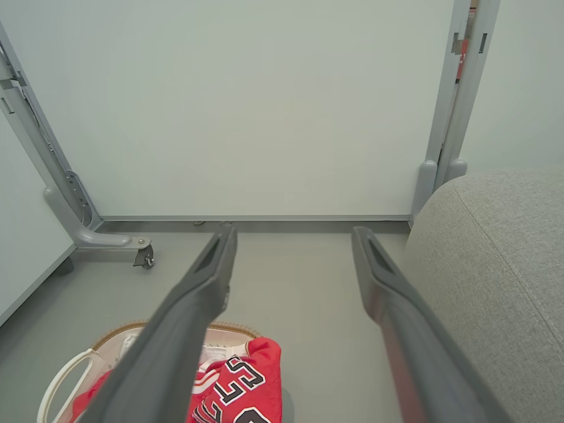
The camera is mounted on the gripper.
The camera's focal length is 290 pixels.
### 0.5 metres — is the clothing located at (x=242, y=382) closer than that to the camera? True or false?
True.

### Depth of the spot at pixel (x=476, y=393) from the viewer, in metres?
0.054

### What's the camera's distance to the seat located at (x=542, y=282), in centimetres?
25.8

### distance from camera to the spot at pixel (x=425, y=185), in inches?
28.2

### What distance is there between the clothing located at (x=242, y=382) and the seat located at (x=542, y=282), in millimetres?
339

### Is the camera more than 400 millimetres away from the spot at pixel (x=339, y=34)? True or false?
True.

